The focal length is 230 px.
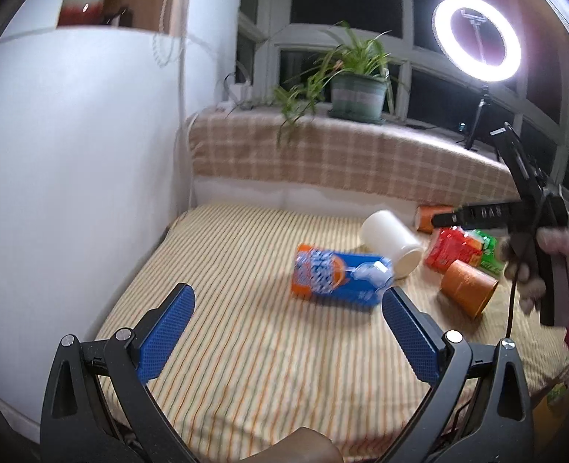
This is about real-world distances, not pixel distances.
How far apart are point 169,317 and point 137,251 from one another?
0.37 meters

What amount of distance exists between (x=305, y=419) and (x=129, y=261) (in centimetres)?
37.7

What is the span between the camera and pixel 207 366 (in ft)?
0.66

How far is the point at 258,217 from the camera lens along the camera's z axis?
461 millimetres

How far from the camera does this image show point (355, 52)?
15.02 inches

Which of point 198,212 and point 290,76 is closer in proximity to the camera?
point 198,212

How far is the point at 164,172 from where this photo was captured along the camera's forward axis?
16.43 inches

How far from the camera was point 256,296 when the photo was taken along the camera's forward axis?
11.50 inches

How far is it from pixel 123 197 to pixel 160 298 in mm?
186

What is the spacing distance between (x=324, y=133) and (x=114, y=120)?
1.220 ft

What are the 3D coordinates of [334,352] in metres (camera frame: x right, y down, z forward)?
(0.055, 0.135, 0.226)

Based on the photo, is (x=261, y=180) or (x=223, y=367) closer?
(x=223, y=367)

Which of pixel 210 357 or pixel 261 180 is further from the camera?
pixel 261 180

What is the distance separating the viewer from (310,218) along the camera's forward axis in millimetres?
469

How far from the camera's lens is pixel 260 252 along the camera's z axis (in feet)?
1.22

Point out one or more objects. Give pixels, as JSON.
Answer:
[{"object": "white wall", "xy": [82, 174]}]

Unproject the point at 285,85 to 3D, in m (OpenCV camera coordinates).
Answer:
(0.006, -0.753, 1.006)

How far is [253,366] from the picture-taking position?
208 mm
